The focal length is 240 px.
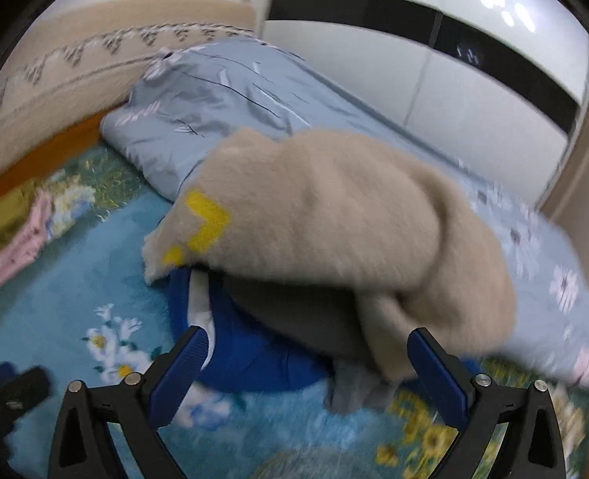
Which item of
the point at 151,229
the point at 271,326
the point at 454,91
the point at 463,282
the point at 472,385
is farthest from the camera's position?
the point at 454,91

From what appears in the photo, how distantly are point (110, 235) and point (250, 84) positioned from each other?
21.67 inches

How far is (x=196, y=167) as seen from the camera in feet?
1.379

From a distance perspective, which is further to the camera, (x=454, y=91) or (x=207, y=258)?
(x=454, y=91)

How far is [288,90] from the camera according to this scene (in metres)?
0.672

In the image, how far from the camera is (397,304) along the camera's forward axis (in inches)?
7.52

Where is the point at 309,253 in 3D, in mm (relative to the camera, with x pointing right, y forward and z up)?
(11, 173, -10)

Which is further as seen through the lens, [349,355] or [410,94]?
[410,94]

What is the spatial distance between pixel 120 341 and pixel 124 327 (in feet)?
0.065

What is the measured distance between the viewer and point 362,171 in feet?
0.650

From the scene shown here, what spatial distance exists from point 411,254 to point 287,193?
0.109 m

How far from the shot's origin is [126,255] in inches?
12.48

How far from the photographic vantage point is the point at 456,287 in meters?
0.163

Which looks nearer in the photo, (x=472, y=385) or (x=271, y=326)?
(x=472, y=385)

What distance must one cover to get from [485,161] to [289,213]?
55.37 inches

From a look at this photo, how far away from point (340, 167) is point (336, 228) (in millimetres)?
59

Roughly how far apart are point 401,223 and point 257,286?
0.137m

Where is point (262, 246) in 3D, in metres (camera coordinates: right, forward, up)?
(-0.024, 0.177, -0.005)

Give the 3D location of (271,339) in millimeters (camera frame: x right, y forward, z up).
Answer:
(-26, 238, -105)

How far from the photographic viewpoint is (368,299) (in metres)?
0.198

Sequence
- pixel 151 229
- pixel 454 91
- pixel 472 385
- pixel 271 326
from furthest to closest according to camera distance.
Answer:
pixel 454 91 → pixel 151 229 → pixel 271 326 → pixel 472 385

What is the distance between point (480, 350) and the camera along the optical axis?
15.7 centimetres

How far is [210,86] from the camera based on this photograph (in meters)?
0.555
